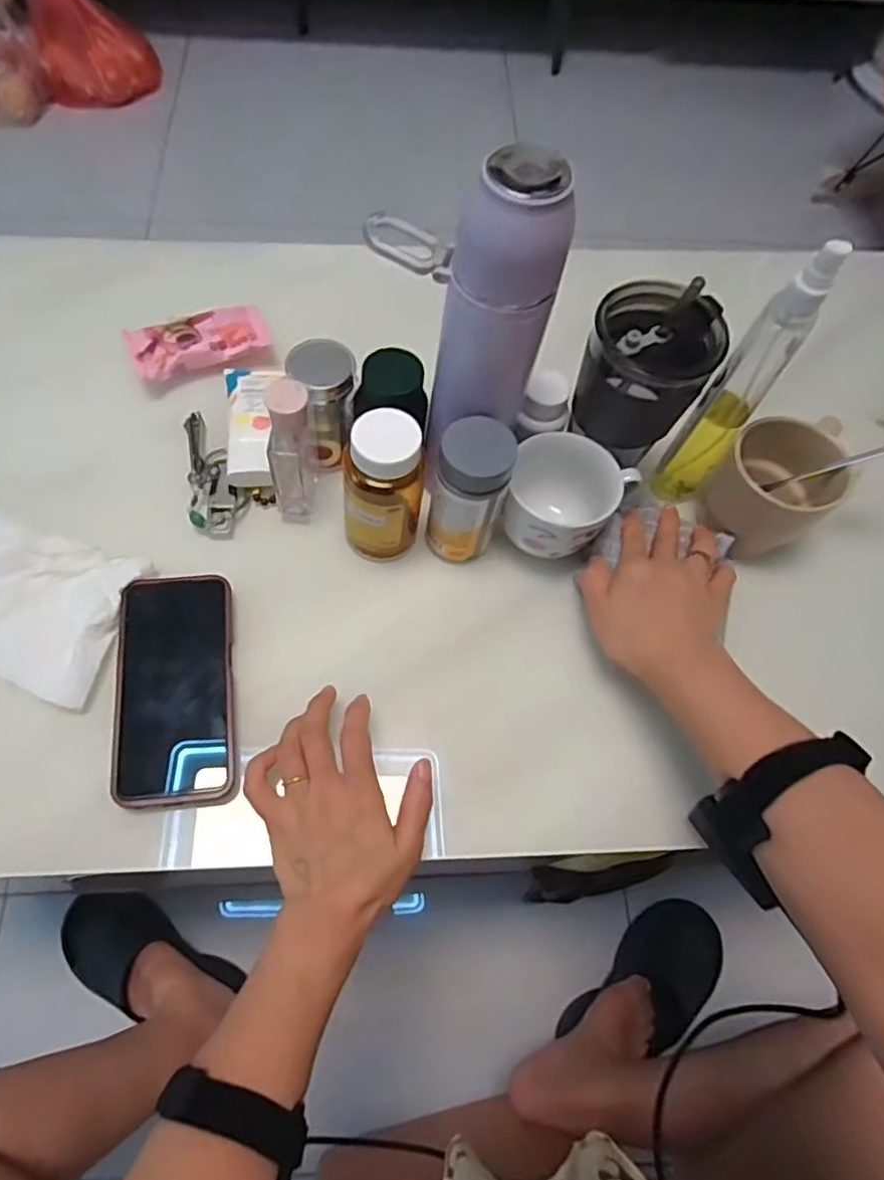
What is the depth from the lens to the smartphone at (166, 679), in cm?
43.2
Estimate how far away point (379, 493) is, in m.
0.422
